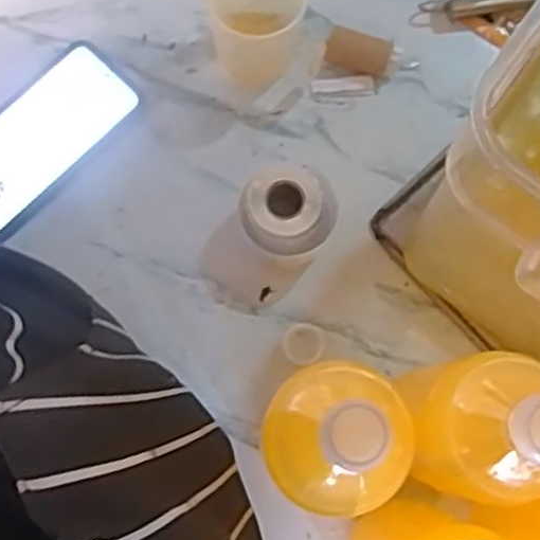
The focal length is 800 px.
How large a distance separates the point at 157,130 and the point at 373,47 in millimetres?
186

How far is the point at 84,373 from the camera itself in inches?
11.53

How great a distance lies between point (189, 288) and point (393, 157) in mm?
191

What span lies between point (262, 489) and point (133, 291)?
0.174 meters

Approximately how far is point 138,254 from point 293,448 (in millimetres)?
271

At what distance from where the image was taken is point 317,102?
639 millimetres

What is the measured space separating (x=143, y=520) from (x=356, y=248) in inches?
14.73

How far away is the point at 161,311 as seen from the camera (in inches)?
24.13

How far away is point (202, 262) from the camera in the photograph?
2.024 ft

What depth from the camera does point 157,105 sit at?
636mm

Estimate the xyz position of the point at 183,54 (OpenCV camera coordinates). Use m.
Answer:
(-0.071, -0.177, 0.647)

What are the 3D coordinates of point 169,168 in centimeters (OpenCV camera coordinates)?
(-7.9, -8.0, 62.8)

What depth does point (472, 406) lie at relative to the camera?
392 mm

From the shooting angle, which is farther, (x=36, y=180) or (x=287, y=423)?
(x=36, y=180)

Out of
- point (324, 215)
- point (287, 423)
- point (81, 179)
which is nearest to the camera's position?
point (287, 423)

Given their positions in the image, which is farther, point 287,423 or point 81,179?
point 81,179

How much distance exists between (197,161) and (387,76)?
0.560 ft

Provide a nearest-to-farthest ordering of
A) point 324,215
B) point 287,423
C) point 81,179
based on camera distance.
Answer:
1. point 287,423
2. point 324,215
3. point 81,179

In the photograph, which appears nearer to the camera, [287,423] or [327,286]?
[287,423]

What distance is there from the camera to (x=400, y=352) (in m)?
0.599

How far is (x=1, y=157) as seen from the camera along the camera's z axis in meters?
0.619

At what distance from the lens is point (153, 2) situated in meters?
0.657

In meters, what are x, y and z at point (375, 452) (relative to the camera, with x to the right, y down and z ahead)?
(0.044, 0.076, 0.338)
